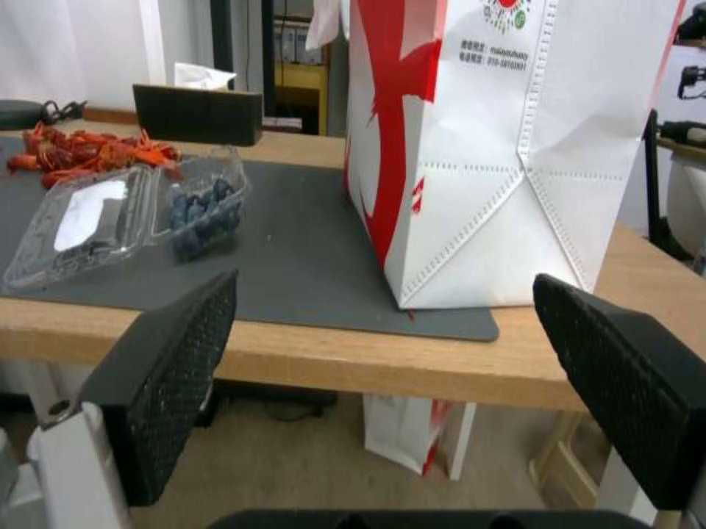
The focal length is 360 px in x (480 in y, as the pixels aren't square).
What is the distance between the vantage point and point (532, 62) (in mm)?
262

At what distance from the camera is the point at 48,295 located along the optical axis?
0.292 metres

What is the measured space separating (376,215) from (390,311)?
7.8cm

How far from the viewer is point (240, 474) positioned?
3.549ft

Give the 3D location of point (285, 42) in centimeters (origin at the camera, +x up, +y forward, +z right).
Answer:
(108.2, 224.4, -43.9)

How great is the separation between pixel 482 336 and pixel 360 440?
99.8cm

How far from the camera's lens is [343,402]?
1316 millimetres

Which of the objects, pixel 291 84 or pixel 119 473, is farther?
pixel 291 84

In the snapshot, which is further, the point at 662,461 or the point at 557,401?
the point at 557,401

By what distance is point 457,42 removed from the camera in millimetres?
246

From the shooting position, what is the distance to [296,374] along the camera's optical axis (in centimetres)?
26.6

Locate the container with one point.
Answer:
(201, 209)

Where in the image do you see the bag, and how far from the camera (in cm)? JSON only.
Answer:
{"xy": [507, 139], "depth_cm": 27.7}

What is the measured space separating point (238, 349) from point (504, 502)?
3.600 ft

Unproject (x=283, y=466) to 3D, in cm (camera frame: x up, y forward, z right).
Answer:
(-45.7, 111.3, -22.3)

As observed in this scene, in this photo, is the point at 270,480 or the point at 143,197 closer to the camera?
the point at 143,197

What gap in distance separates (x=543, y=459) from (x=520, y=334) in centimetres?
103.0

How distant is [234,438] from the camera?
3.832 ft

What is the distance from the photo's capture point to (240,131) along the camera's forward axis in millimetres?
715
